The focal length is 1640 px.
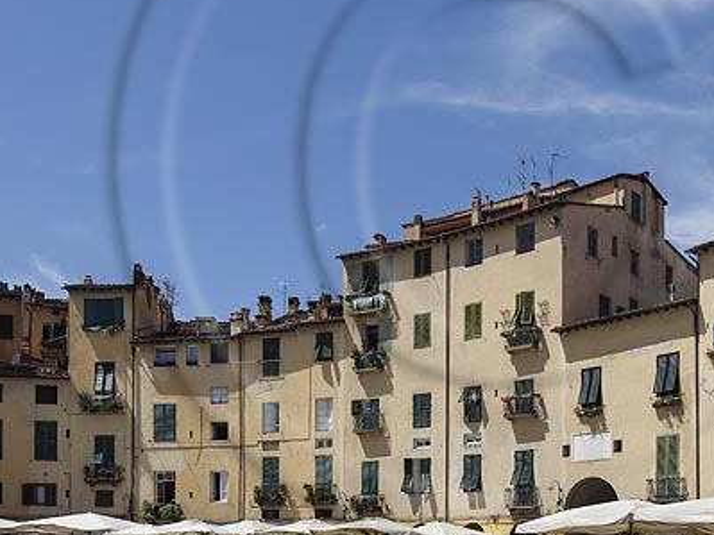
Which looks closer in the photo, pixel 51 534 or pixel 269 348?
pixel 51 534

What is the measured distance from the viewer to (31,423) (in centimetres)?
8065

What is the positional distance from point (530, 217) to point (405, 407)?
36.9 feet

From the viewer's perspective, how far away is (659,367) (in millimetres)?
58541

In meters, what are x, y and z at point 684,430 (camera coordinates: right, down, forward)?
(11.45, 5.71, 57.09)

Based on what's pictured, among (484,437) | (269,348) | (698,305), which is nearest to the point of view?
(698,305)

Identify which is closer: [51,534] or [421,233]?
[51,534]

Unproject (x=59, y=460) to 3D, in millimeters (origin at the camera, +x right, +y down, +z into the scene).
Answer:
(-14189, 9227, 81233)

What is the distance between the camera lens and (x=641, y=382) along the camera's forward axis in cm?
5969

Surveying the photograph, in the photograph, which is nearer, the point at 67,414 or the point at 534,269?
the point at 534,269

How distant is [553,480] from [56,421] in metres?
28.4

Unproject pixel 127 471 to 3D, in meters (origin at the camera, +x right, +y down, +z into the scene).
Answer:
(-10.93, 9.75, 80.98)

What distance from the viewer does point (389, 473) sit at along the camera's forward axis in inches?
2844

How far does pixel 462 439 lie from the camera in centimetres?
6840

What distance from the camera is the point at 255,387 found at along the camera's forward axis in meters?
79.6

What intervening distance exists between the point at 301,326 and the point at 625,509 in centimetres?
3629

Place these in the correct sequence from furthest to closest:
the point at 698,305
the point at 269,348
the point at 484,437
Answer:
the point at 269,348 → the point at 484,437 → the point at 698,305

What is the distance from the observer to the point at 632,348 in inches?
2378

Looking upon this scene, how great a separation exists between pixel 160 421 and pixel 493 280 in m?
21.4

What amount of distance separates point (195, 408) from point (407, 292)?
14.2 metres

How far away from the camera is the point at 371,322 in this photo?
7394 centimetres

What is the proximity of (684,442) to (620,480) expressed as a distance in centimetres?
432

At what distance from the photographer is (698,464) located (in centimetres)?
5623
